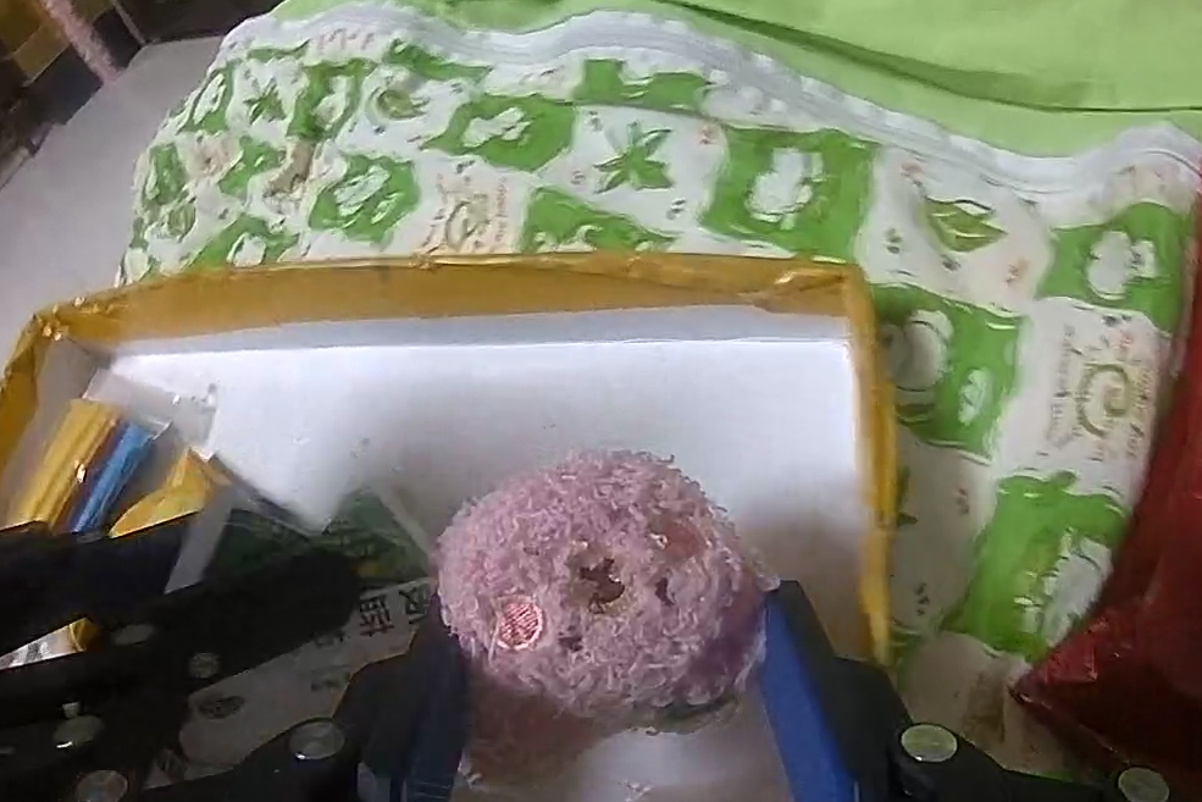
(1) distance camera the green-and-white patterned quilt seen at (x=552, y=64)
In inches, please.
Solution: 8.9
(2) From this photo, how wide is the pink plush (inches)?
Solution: 1.7
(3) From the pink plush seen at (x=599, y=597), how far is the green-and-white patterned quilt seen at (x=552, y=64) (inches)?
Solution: 7.3
